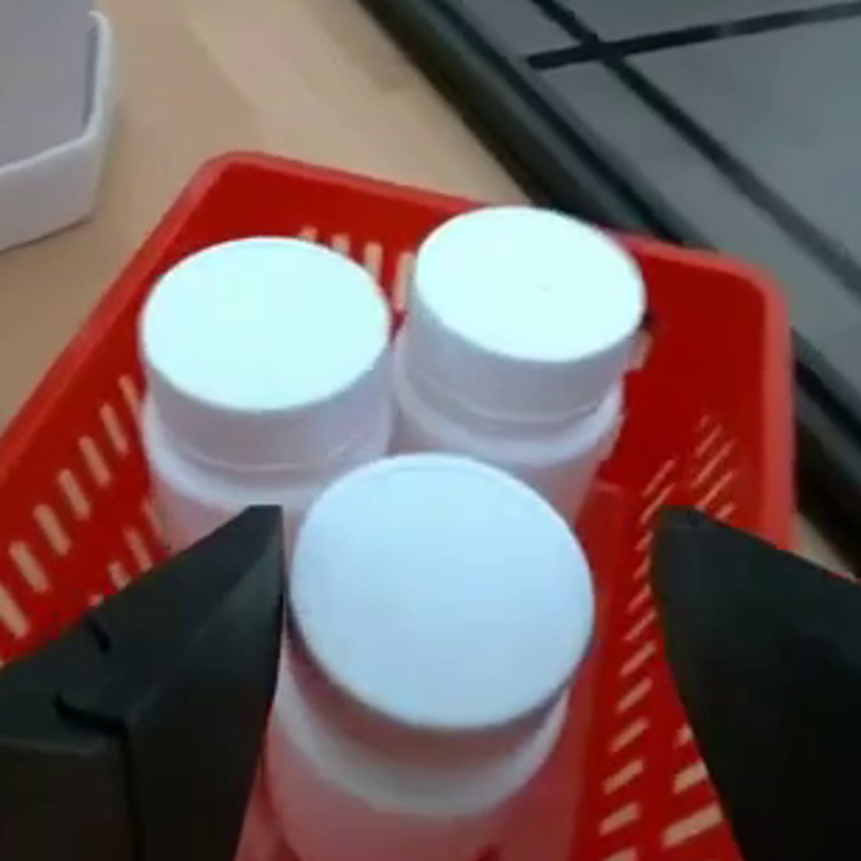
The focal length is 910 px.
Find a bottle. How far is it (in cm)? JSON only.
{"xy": [265, 312], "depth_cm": 12.9}
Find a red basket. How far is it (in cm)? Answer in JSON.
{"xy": [46, 537], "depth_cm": 13.9}
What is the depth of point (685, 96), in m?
1.87
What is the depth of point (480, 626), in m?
0.10
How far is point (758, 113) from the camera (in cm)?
185.0
